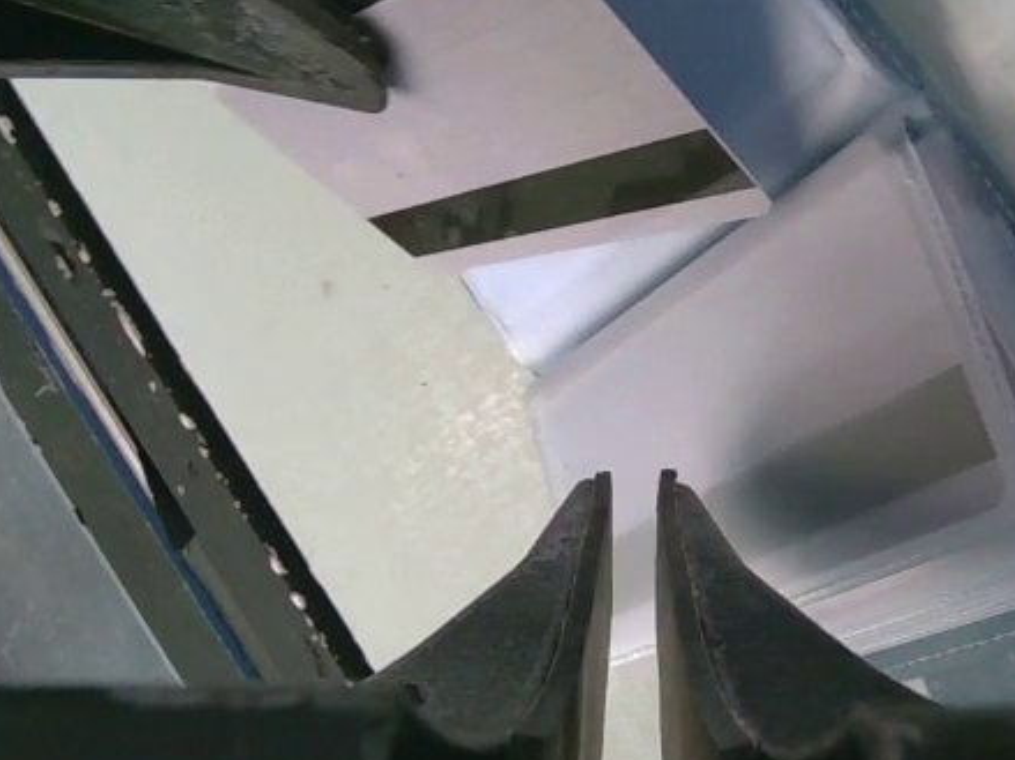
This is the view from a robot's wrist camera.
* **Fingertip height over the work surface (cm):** 4
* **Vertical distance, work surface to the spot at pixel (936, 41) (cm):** 0
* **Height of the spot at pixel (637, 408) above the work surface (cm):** 2
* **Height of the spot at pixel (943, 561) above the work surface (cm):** 3
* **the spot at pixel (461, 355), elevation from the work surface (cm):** 0
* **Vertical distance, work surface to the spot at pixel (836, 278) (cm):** 2
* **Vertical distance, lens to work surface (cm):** 14
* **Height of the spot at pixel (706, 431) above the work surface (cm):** 2
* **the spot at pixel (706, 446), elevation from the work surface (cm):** 2
